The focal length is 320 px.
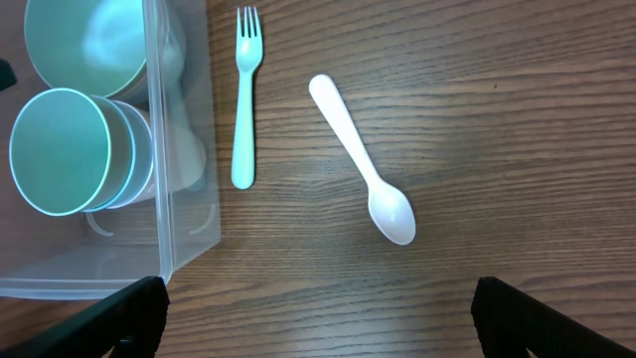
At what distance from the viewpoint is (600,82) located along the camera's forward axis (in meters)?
0.242

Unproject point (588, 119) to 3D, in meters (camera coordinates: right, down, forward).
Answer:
(0.210, -0.044, 0.244)

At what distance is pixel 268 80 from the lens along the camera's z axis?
0.293 metres

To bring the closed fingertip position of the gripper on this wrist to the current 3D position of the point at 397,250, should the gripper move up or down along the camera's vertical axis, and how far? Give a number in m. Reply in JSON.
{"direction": "down", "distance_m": 0.027}

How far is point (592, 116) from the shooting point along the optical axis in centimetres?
24.4

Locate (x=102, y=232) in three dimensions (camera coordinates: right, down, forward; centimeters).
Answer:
(-22.2, 5.7, 33.5)

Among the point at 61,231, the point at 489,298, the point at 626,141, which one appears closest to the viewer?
the point at 489,298

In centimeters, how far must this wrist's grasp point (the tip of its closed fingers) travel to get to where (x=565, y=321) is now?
6.0

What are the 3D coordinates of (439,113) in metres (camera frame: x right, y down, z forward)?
(0.103, -0.053, 0.265)

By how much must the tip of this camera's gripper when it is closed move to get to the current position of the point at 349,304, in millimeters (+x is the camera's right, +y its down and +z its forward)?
(31, 78, 192)

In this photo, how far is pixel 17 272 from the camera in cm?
25.9

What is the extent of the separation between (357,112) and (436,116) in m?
0.066

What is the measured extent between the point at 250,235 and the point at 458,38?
247mm

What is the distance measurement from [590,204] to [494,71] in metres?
0.127

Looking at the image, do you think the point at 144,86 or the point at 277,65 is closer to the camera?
the point at 144,86

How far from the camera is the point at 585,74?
0.799 ft

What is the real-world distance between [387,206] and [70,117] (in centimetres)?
24.1

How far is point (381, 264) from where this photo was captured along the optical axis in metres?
0.280

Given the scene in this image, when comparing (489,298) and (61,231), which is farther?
(61,231)

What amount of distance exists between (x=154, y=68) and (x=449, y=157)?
230mm

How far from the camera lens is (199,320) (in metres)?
0.317

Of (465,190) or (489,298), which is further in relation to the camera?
(465,190)

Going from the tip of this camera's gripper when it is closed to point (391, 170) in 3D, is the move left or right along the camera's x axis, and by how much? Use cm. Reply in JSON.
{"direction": "right", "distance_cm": 6.5}

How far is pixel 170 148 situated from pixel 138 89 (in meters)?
0.074

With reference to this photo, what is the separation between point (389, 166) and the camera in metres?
0.275

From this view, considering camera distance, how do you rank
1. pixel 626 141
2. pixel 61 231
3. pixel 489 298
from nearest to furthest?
pixel 489 298 < pixel 626 141 < pixel 61 231

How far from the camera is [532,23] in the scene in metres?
0.249
